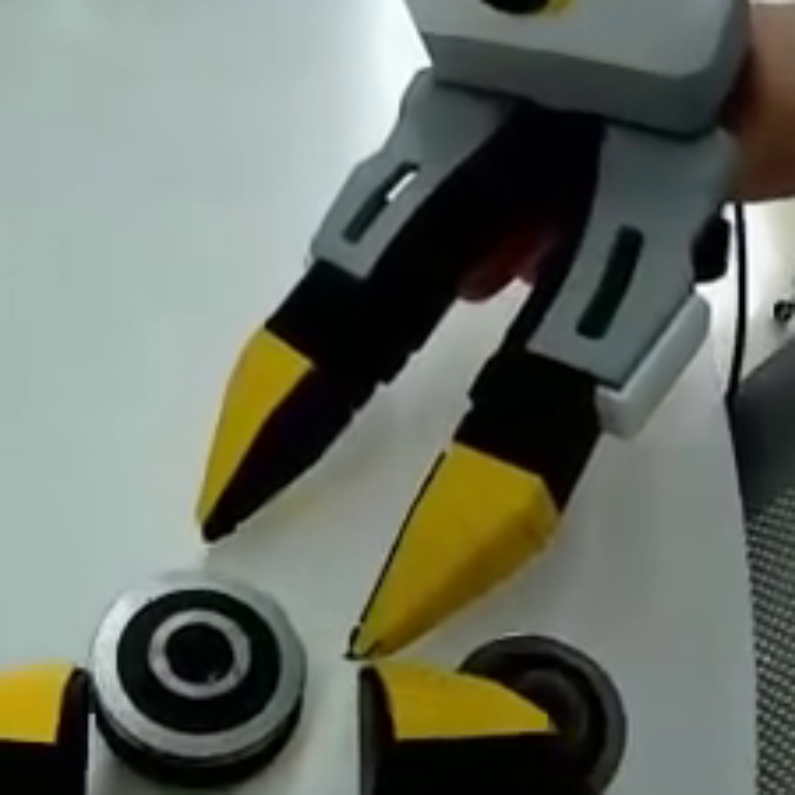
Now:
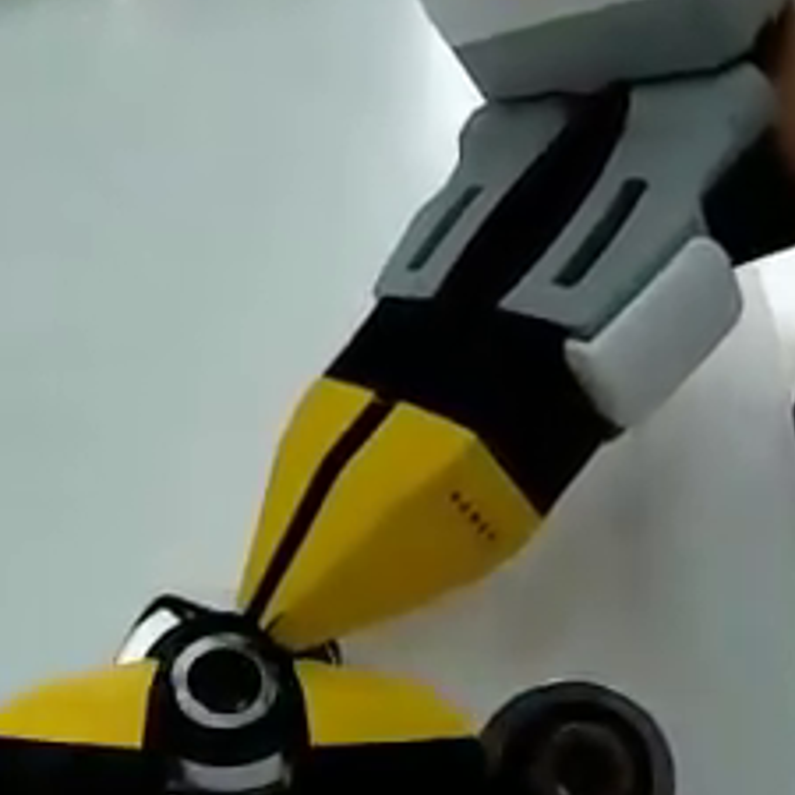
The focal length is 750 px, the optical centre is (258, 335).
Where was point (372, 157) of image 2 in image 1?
[325, 151]
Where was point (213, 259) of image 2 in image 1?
[177, 247]
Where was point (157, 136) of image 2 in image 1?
[117, 126]
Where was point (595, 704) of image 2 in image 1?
[550, 656]
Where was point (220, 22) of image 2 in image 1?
[174, 14]
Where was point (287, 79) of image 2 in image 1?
[242, 73]
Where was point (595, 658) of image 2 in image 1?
[545, 618]
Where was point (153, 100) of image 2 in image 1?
[112, 91]
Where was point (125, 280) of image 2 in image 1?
[93, 266]
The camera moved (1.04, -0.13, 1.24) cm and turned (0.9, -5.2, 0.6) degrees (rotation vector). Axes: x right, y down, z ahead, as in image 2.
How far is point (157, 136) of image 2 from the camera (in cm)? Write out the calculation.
Match in image 1: (117, 126)
Lens distortion: too large to triangulate
Estimated depth: about 34.6 cm
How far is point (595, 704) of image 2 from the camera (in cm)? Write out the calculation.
Match in image 1: (550, 656)
Lens distortion: too large to triangulate
Estimated depth: about 11.7 cm
